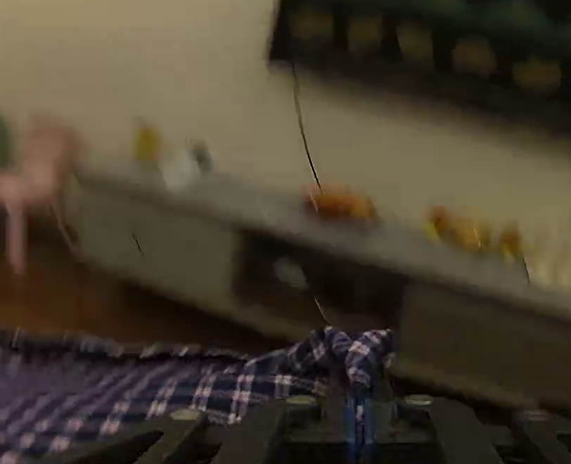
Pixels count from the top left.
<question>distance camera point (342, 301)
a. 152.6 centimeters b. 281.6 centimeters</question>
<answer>a. 152.6 centimeters</answer>
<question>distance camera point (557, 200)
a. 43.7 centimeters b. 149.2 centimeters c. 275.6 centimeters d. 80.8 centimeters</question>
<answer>b. 149.2 centimeters</answer>
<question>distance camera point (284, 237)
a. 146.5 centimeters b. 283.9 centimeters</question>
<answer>a. 146.5 centimeters</answer>
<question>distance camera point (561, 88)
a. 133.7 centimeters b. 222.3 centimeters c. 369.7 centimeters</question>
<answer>a. 133.7 centimeters</answer>
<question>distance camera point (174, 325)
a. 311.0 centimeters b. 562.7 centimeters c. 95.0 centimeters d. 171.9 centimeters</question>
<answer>d. 171.9 centimeters</answer>
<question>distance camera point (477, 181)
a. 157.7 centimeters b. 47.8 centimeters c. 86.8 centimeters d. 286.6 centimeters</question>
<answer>a. 157.7 centimeters</answer>
